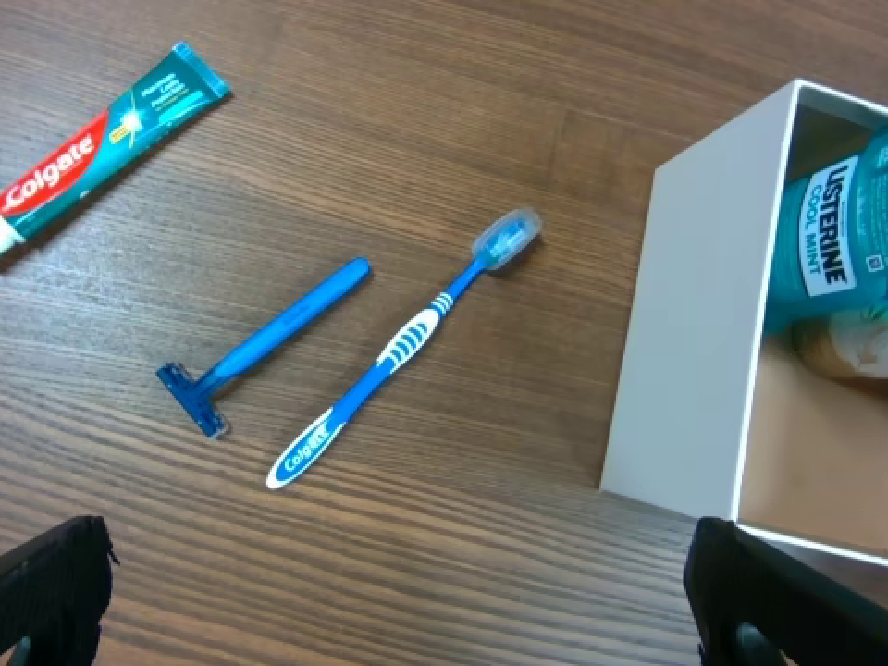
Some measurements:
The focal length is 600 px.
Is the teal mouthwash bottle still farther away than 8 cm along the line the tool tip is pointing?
Yes

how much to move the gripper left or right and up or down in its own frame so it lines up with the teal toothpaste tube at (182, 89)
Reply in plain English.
The gripper should go 10.9 cm left and 5.1 cm up.

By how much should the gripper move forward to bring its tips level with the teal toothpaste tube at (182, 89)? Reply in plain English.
Close to 24.7 cm.

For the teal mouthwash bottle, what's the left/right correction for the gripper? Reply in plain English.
17.0 cm right or so.

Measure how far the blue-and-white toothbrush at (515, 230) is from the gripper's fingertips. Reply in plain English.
The blue-and-white toothbrush is 23.3 cm away.

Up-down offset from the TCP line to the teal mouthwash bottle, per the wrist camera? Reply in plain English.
1.3 cm up.

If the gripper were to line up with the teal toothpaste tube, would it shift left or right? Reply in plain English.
Looks like left.

